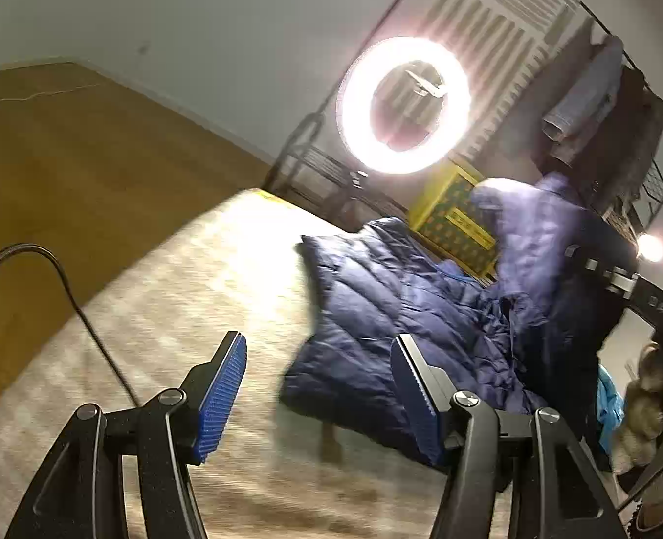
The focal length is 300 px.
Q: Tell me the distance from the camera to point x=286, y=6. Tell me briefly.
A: About 37.6 inches from the camera.
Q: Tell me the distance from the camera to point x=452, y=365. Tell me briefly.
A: About 10.5 inches from the camera.
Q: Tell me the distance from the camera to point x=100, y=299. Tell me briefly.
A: About 6.3 inches from the camera.
